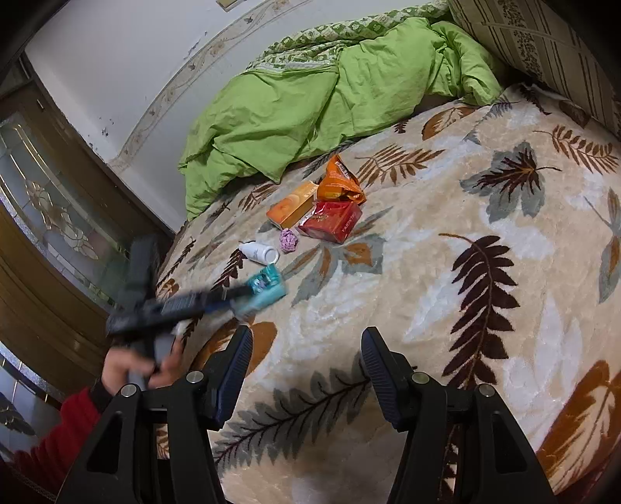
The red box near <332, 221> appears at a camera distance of 303 millimetres.
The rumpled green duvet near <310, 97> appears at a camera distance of 480 millimetres.
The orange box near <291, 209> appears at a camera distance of 383 millimetres.
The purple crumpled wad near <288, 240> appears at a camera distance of 344 millimetres.
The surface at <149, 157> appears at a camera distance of 928 millimetres.
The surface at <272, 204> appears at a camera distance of 480 millimetres.
